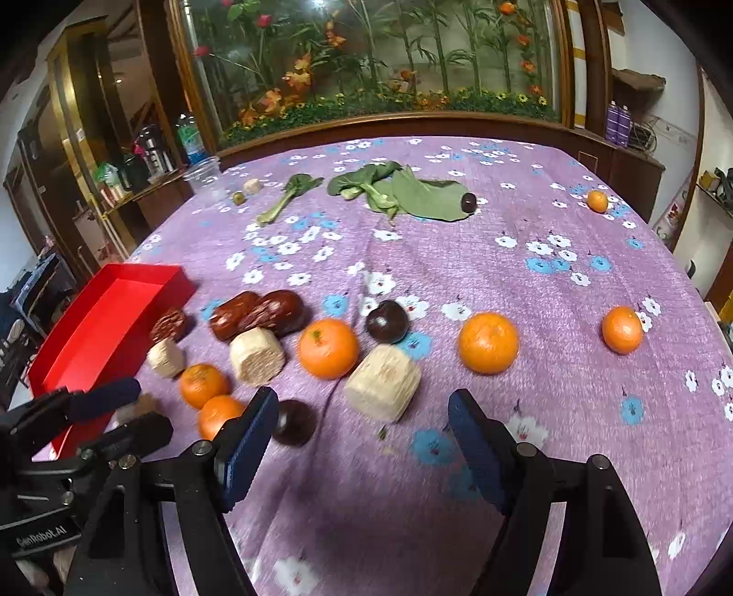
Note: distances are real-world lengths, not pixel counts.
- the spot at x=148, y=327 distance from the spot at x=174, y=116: 64.9 inches
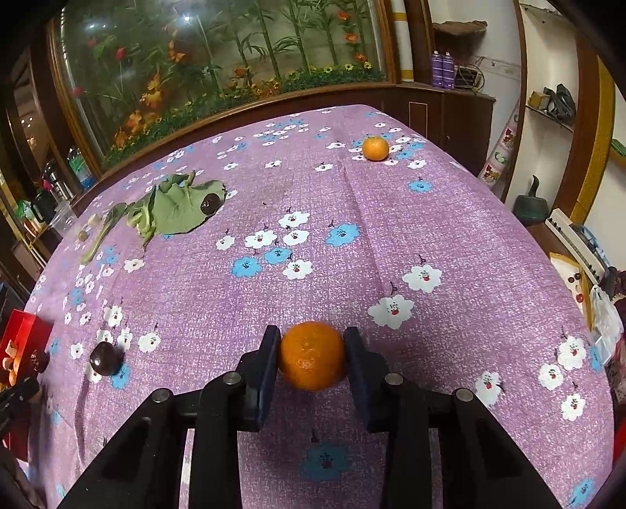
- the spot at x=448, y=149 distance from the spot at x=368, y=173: 46.3 inches
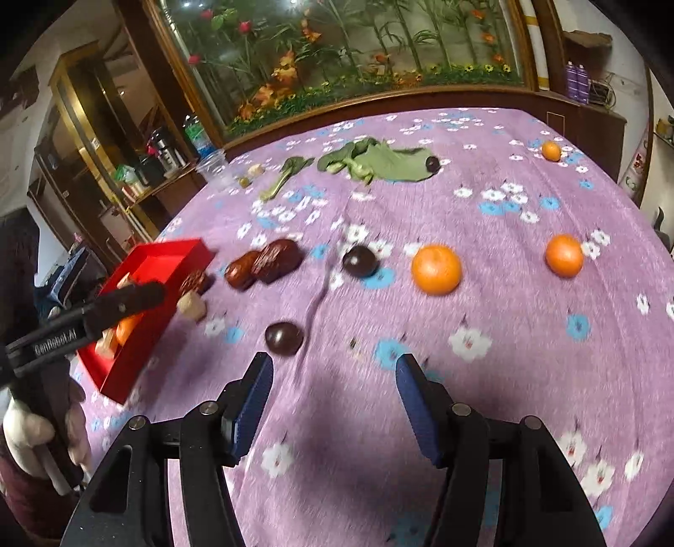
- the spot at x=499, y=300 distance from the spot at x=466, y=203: 5.0 inches
